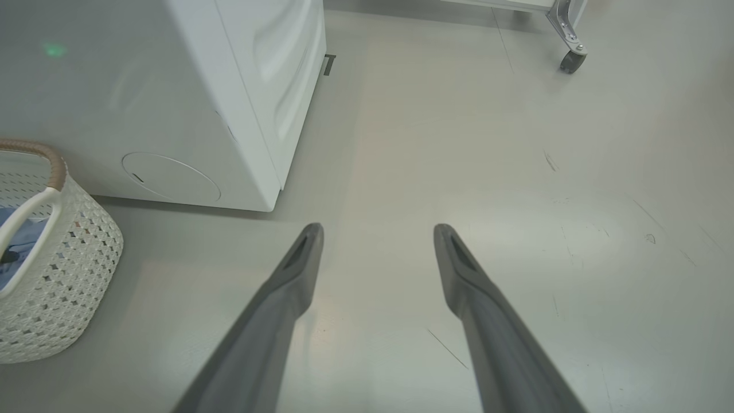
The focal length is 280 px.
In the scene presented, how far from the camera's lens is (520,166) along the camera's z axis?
491 millimetres

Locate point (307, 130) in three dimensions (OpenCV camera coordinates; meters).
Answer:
(-0.104, -0.135, 0.511)

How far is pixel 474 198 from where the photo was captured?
45.0 centimetres

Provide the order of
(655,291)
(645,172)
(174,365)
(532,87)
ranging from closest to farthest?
(174,365) < (655,291) < (645,172) < (532,87)

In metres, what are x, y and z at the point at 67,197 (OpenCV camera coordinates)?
(-0.300, -0.008, 0.274)

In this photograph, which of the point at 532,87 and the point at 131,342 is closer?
the point at 131,342

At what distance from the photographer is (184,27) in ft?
0.590

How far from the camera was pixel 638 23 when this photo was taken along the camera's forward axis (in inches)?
32.77

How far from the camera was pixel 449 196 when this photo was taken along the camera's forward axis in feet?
1.476

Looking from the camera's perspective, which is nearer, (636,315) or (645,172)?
(636,315)

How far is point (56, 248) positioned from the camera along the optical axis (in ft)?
0.866

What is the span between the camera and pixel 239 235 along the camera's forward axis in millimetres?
396

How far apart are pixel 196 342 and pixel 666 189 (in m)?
0.773

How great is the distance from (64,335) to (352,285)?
319mm

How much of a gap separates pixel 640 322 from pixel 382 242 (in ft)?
1.185

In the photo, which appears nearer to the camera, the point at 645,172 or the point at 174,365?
the point at 174,365

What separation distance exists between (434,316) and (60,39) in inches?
16.89

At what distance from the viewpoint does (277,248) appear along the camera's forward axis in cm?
38.9

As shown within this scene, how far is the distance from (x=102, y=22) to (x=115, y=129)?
119mm

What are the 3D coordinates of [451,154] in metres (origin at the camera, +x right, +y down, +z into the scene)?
(0.152, -0.089, 0.497)

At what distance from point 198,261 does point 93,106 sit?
212 millimetres

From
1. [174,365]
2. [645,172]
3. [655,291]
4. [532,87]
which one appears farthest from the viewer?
[532,87]

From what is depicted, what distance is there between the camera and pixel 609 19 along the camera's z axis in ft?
2.721
